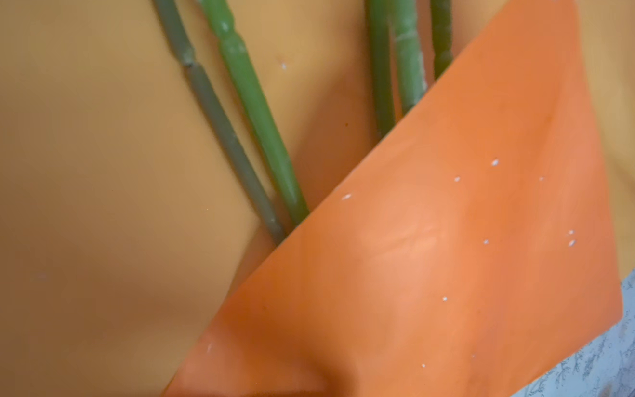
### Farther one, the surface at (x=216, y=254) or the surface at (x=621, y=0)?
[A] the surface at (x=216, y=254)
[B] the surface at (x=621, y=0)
[B]

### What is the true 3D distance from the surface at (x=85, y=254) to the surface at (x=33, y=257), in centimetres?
0.8 centimetres

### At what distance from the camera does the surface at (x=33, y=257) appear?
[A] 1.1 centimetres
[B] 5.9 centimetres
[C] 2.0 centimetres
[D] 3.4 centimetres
[B]

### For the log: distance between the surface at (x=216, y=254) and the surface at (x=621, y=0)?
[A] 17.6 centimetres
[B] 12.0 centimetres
[A]

